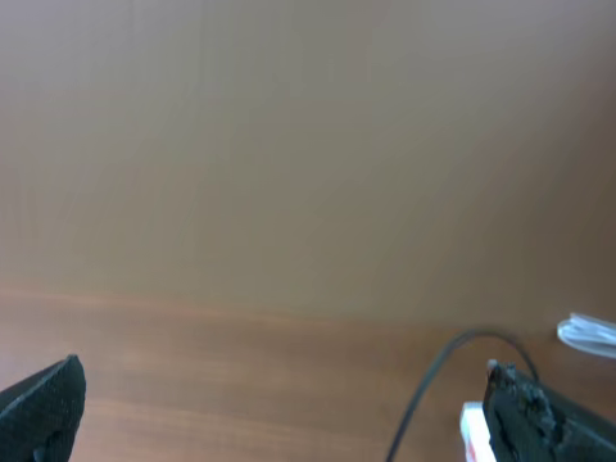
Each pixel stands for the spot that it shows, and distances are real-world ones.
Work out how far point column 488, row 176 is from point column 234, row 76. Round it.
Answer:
36cm.
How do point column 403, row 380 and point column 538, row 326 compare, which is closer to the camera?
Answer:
Point column 403, row 380.
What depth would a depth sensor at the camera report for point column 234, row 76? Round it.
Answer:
54cm.
